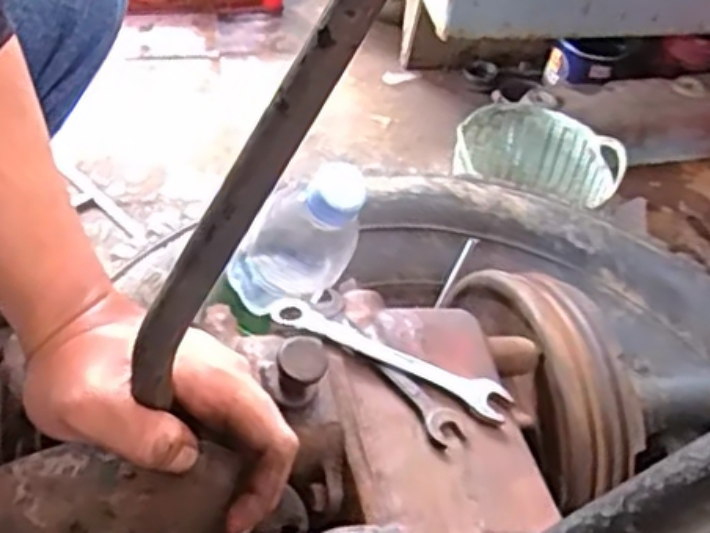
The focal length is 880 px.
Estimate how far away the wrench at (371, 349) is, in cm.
56.0
